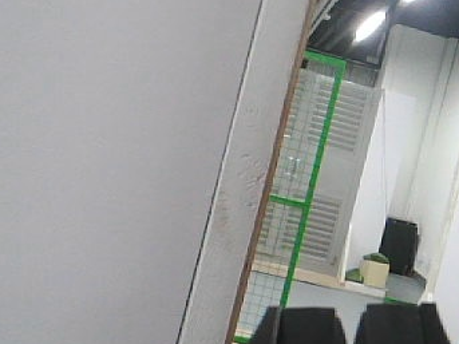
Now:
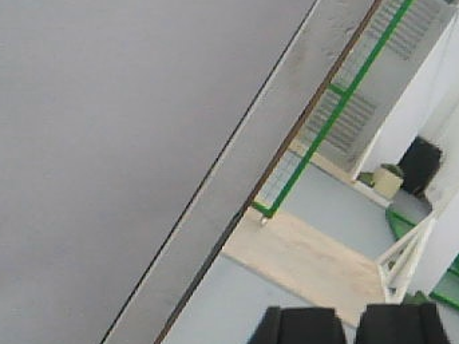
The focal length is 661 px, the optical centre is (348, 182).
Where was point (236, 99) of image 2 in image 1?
[178, 275]
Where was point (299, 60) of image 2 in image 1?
[224, 220]
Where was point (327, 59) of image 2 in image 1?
[250, 209]
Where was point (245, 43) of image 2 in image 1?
[170, 222]
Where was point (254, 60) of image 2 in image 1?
[184, 234]
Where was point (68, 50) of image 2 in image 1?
[5, 288]
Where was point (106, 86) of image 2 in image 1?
[51, 308]
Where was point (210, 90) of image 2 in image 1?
[151, 275]
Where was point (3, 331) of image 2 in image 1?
out of view
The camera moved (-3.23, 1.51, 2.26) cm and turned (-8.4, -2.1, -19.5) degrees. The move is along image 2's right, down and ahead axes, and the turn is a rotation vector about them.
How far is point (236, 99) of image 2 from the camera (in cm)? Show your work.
In image 1: (178, 275)
Lens distortion: small
Without the rotation = (178, 275) rotated by (8.4, 2.1, 19.5) degrees = (199, 122)
Disparity in x = 199 − 236 = -37 px
Pixels from centre = 199 − 348 = -149 px
Depth = (focal length × move right − pixels from centre × move ahead) ÷ disparity = (661 × (-3.23) − (-149) × 2.26) ÷ (-37) = (-2135.03 − (-336.74)) ÷ (-37) = -1798.29 ÷ (-37) = 48.6 cm
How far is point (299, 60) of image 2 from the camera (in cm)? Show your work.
In image 1: (224, 220)
Lens distortion: small
Without the rotation = (224, 220) rotated by (8.4, 2.1, 19.5) degrees = (259, 85)
Disparity in x = 259 − 299 = -40 px
Pixels from centre = 259 − 348 = -89 px
Depth = (focal length × move right − pixels from centre × move ahead) ÷ disparity = (661 × (-3.23) − (-89) × 2.26) ÷ (-40) = (-2135.03 − (-201.14)) ÷ (-40) = -1933.89 ÷ (-40) = 48.3 cm
